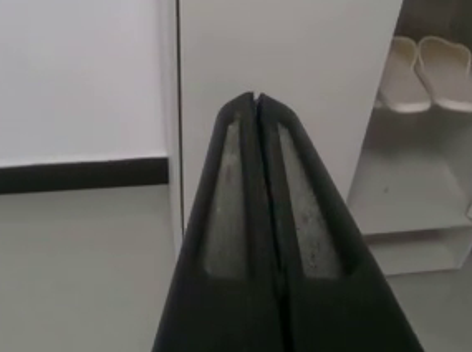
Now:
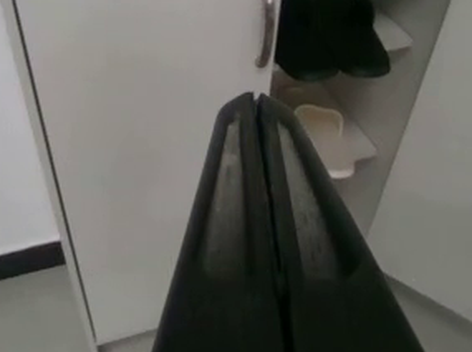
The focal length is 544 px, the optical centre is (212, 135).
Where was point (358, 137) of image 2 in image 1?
out of view
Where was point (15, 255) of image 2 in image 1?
[116, 165]
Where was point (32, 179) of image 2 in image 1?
[144, 86]
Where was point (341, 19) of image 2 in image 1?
out of view
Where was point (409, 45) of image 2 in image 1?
out of view
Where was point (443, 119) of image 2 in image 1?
out of view
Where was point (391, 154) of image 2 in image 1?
out of view
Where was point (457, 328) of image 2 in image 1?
out of view
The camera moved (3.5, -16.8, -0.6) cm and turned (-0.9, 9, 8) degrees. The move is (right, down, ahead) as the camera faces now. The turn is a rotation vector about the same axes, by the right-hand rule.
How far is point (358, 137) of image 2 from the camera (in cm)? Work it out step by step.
Match in image 1: out of view, so can't triangulate
Estimated depth ~ 101.2 cm
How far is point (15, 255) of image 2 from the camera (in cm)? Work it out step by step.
Match in image 1: (116, 165)
Lens distortion: small
Without the rotation = (116, 165) rotated by (0.9, -9, -8) degrees = (30, 177)
Parallax in y = 177 - 255 = -78 px
Pixels from centre = 177 - 135 = 42 px
Depth = (focal length * move down - pixels from centre * move ahead) / parallax = (544 * (-16.8) - 42 * (-0.6)) / (-78) = (-9139.2 - (-25.2)) / (-78) = -9114 / (-78) = 116.8 cm
